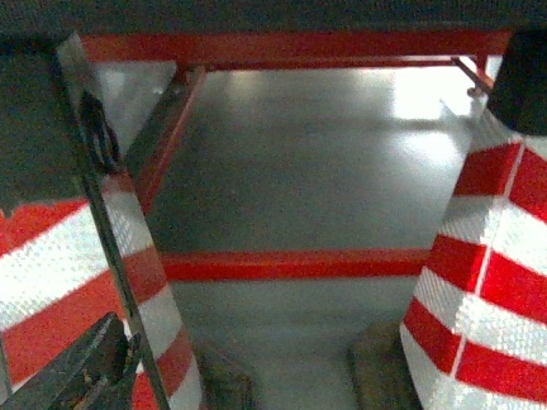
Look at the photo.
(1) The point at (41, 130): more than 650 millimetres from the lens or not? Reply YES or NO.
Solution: NO.
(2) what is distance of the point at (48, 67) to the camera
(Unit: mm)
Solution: About 404 millimetres.
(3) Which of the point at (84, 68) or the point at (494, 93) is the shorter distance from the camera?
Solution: The point at (84, 68).
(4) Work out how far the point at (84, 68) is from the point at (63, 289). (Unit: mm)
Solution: About 200 millimetres.
